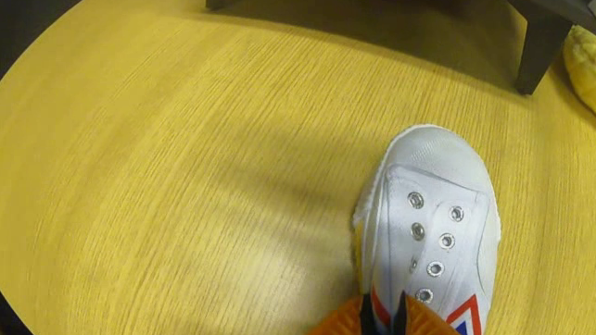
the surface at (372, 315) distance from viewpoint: 12 cm
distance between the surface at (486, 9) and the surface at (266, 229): 36 cm
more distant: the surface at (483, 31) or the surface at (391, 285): the surface at (483, 31)
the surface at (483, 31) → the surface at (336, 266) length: 30 cm
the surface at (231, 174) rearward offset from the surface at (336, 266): 3 cm
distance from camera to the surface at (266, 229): 17 cm
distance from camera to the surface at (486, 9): 27 cm
